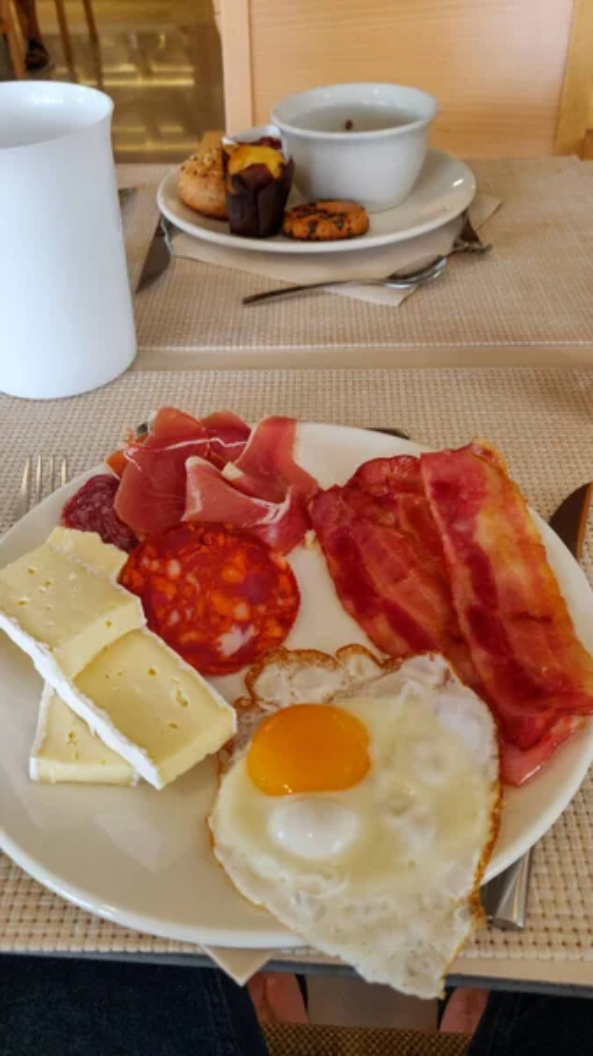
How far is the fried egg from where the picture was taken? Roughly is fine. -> around 49 cm
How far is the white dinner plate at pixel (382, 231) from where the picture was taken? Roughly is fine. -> around 82 cm
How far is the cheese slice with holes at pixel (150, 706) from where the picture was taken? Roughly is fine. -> around 51 cm
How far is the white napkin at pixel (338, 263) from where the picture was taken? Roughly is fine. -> around 83 cm
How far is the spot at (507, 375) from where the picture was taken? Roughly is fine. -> around 73 cm
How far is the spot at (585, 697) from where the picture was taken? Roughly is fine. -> around 51 cm
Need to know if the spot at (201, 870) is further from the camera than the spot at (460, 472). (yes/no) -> no
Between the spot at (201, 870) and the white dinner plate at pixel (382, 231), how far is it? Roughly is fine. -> around 48 cm
